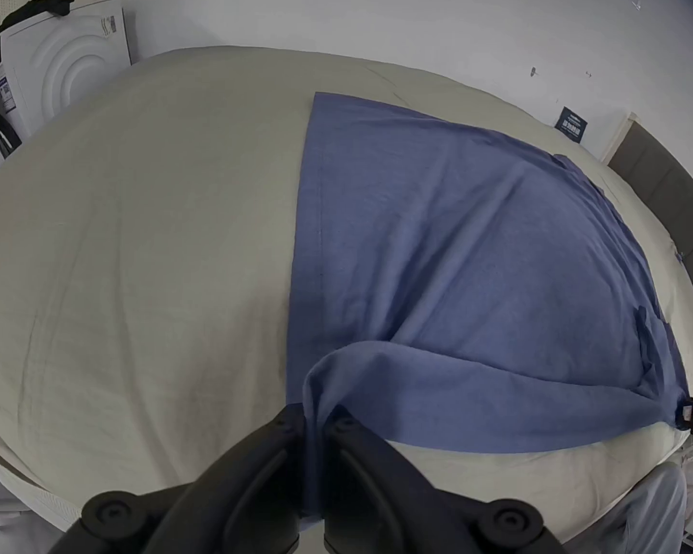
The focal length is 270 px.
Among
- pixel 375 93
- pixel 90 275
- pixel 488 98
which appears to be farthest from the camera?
pixel 488 98

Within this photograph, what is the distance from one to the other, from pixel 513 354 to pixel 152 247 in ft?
0.935

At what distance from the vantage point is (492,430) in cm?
15.0

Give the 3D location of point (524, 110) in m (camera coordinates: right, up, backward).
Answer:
(0.762, 0.699, -0.859)

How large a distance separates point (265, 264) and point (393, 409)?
0.122 m

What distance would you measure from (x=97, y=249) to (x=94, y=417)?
0.132 meters

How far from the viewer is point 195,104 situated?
319 mm

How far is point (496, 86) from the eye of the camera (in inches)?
32.02

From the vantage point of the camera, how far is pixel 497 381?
16.4cm

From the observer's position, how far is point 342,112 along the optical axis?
331 millimetres

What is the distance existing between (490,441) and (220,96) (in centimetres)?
53.3

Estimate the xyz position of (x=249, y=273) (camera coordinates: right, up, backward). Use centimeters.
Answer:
(-6.3, 0.2, -17.0)

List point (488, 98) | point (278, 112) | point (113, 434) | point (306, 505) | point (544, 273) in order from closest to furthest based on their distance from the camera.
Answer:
point (306, 505) → point (113, 434) → point (544, 273) → point (278, 112) → point (488, 98)

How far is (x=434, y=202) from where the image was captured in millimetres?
247

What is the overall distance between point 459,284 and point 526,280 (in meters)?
0.085

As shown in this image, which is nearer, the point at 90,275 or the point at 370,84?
the point at 90,275

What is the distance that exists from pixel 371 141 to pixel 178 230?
0.230 m

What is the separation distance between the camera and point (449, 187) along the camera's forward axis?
26.7 cm

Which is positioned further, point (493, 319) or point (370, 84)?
point (370, 84)

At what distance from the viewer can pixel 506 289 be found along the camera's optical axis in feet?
0.697

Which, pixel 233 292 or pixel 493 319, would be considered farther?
pixel 493 319

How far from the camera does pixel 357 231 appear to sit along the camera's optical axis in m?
0.209

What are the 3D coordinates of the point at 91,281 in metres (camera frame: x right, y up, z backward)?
(-0.186, 0.000, -0.141)
